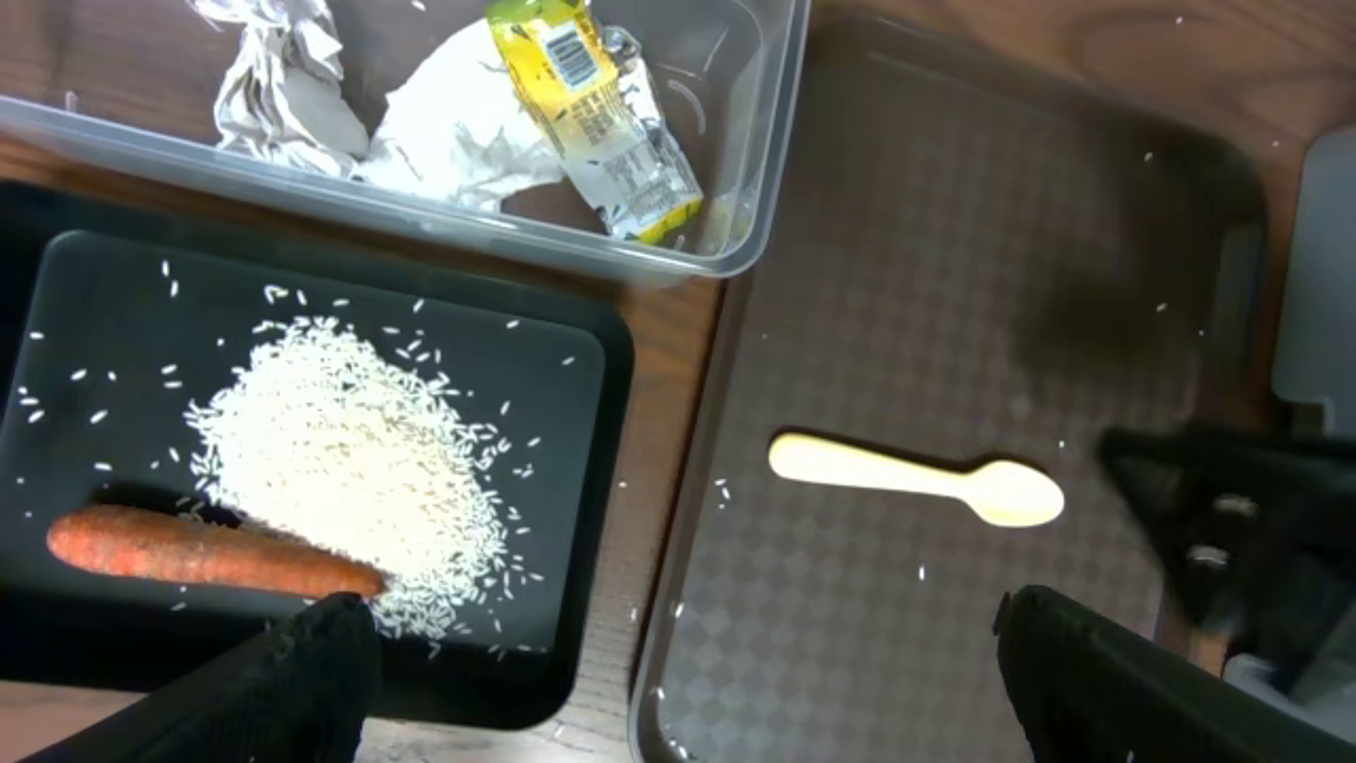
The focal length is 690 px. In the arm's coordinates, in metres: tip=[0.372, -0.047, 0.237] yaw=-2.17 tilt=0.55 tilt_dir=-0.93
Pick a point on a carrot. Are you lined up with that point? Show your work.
Carrot: pixel (119, 541)
Spot straight below the gripper: (583, 479)
Error right in the picture: about -0.191 m
Error up in the picture: about -0.022 m
Picture right, in the arm's axes = (cos(yaw), sin(yaw)) = (cos(-2.17), sin(-2.17)) = (-0.564, -0.826)
Picture up, in the arm's axes = (-sin(yaw), cos(yaw)) = (0.826, -0.564)
Move = error right * picture right + error up * picture up = -0.191 * (-0.564, -0.826) + (-0.022) * (0.826, -0.564) = (0.090, 0.170) m
Goal = tip + move = (0.372, -0.047) + (0.090, 0.170) = (0.462, 0.123) m
Distance to move = sqrt(0.090^2 + 0.170^2) = 0.192 m
Lined up (within 0.02 m)? 0.192 >= 0.02, so no
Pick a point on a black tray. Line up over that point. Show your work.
Black tray: pixel (92, 628)
Spot straight below the gripper: (583, 479)
Error right in the picture: about -0.211 m
Error up in the picture: about -0.063 m
Picture right, in the arm's axes = (cos(yaw), sin(yaw)) = (cos(-2.17), sin(-2.17)) = (-0.564, -0.826)
Picture up, in the arm's axes = (-sin(yaw), cos(yaw)) = (0.826, -0.564)
Move = error right * picture right + error up * picture up = -0.211 * (-0.564, -0.826) + (-0.063) * (0.826, -0.564) = (0.067, 0.210) m
Goal = tip + move = (0.372, -0.047) + (0.067, 0.210) = (0.439, 0.163) m
Distance to move = sqrt(0.067^2 + 0.210^2) = 0.220 m
Already lined up (within 0.02 m)? 0.220 >= 0.02, so no
